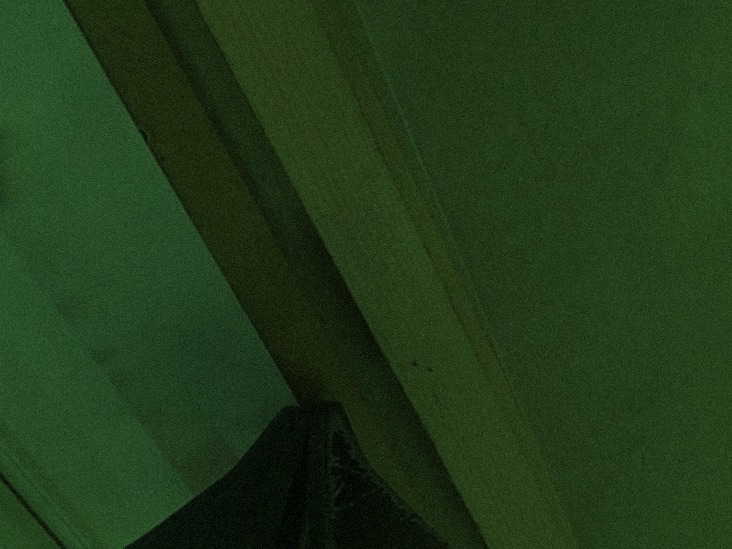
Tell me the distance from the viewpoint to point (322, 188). Maybe 12.1 centimetres.
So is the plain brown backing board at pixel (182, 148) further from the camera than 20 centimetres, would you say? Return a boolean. false
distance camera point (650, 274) Close to 16.2 centimetres.
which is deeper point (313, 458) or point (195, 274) Point (195, 274) is farther.
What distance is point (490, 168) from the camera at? Roughly 14.5 centimetres.
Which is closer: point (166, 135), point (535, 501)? Closer: point (166, 135)
